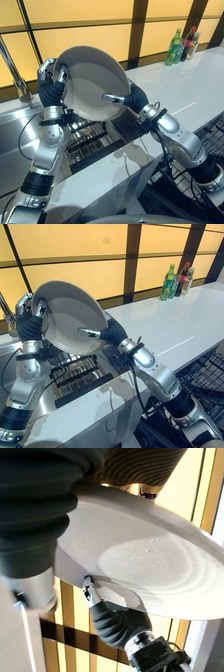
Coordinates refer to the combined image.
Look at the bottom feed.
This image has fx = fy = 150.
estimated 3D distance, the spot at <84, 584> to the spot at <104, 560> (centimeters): 5.8
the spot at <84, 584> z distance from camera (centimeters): 20.6
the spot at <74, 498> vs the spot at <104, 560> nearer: spot at <74, 498>
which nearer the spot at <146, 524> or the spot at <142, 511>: spot at <142, 511>
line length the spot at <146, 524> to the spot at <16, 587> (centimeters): 8.6
